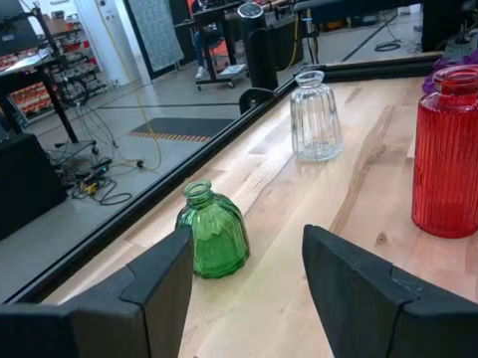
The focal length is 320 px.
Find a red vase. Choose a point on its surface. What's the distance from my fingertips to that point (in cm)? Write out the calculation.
Where the fingertips would meet: at (249, 238), depth ≈ 11.0 cm
Red vase: at (459, 110), depth ≈ 21.9 cm
Forward = object depth - fingertip depth = 21.9 - 11.0 = 10.9 cm
Right of the fingertips ≈ 15.4 cm
Down from the fingertips ≈ -6.8 cm
Total distance = √(forward² + right² + down²) = √(10.9² + 15.4² + (-6.8)²) = 20.1 cm
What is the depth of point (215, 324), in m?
0.25
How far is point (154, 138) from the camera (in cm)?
329.5
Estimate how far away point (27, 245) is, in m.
2.15
